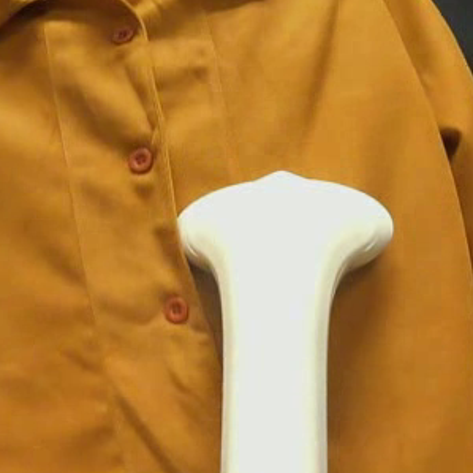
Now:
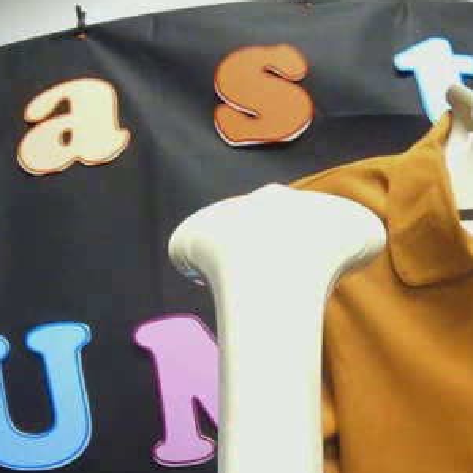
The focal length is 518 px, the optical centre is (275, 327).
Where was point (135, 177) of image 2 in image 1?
out of view
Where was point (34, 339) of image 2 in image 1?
out of view
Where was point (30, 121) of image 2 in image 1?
out of view
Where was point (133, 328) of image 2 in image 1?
out of view
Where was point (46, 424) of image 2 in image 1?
out of view
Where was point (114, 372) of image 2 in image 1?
out of view
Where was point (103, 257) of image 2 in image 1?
out of view
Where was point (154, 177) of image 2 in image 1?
out of view
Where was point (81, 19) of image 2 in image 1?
out of view
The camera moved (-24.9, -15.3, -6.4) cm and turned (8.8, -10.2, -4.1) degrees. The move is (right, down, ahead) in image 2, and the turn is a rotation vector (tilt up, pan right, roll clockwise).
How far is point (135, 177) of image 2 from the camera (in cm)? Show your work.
In image 1: out of view, so can't triangulate
Depth by eye ≈ 91.2 cm
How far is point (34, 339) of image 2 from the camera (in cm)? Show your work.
In image 1: out of view, so can't triangulate
Depth by eye ≈ 89.2 cm
